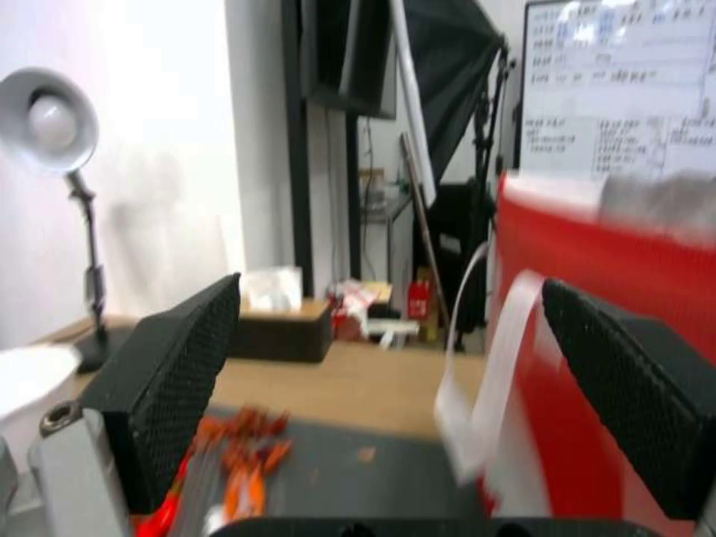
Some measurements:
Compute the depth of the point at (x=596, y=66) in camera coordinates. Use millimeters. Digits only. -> 2098
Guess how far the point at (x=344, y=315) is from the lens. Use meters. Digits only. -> 1.222
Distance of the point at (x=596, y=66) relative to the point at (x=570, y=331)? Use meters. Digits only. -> 2.555
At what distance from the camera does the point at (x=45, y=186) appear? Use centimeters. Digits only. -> 92.2
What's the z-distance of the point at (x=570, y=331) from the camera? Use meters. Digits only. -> 0.107
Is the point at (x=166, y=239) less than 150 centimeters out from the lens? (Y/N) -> Y
